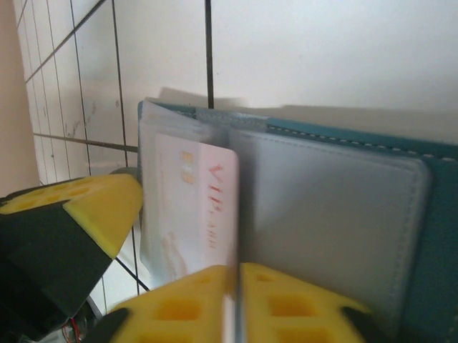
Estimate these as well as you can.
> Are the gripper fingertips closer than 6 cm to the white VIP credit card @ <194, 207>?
yes
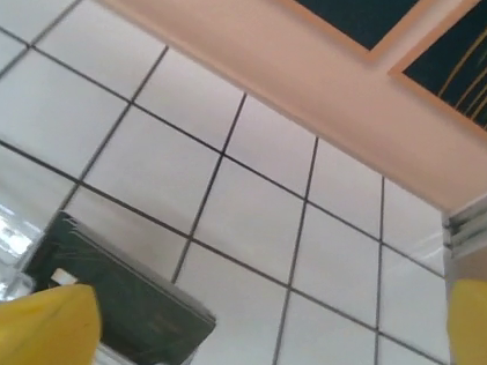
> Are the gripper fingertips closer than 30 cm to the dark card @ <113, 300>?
yes
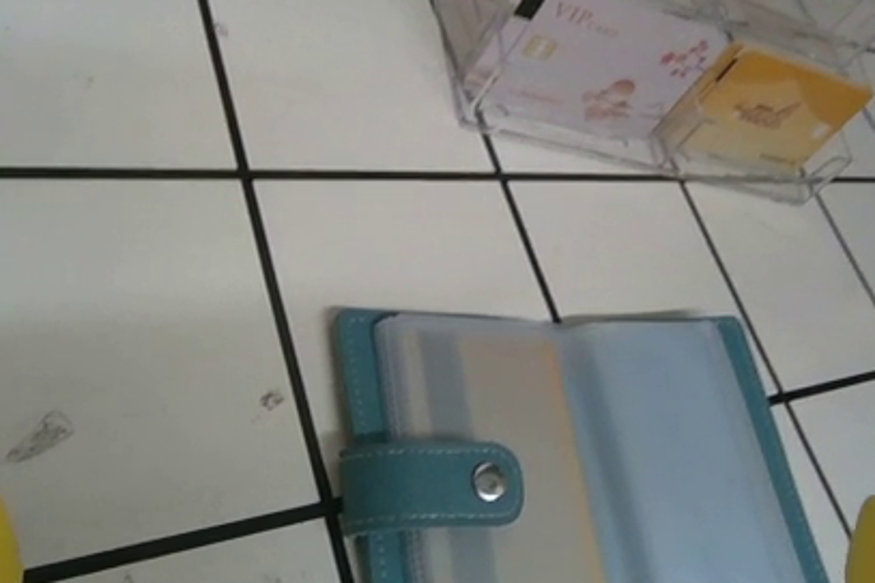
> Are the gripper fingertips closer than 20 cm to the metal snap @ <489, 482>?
yes
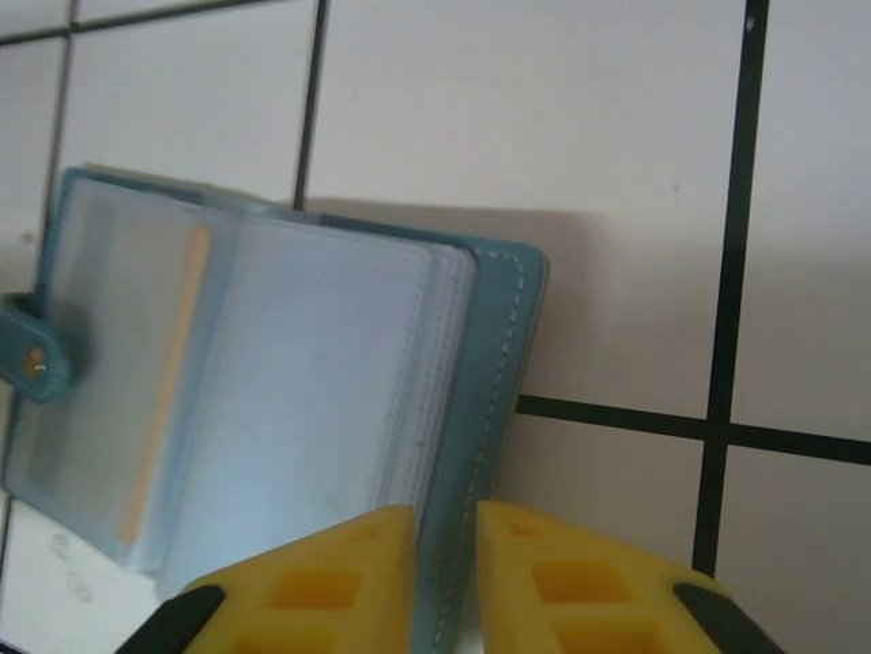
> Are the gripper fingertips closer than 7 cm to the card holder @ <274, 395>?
yes
